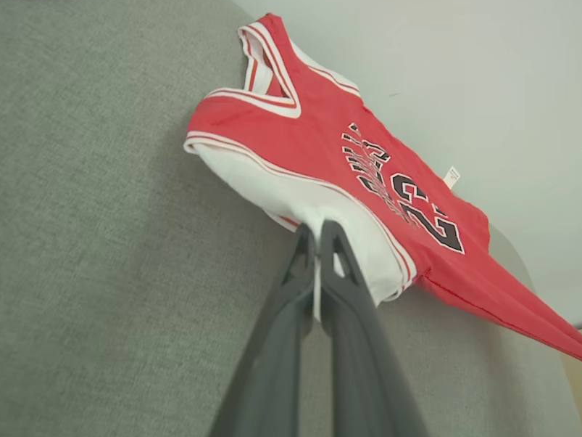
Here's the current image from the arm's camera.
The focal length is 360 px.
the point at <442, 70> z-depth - 21.7 in
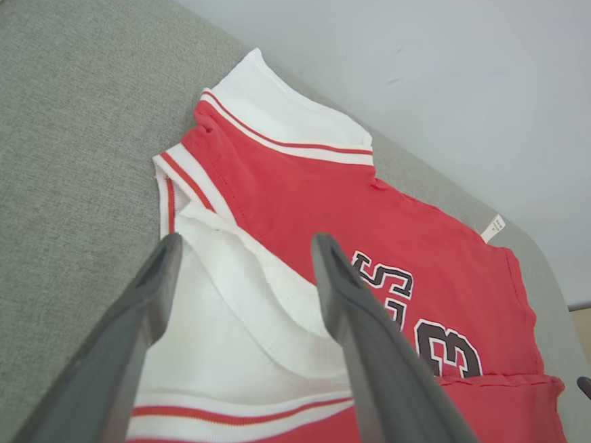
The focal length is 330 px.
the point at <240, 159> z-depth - 7.6 in
